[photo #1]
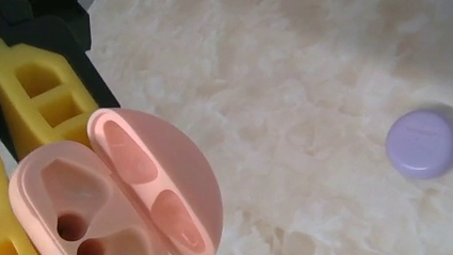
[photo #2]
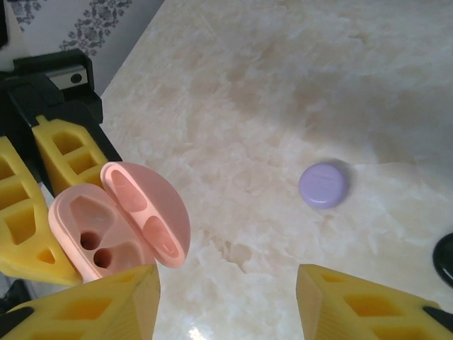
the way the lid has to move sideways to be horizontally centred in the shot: right.
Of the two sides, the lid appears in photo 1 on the left.
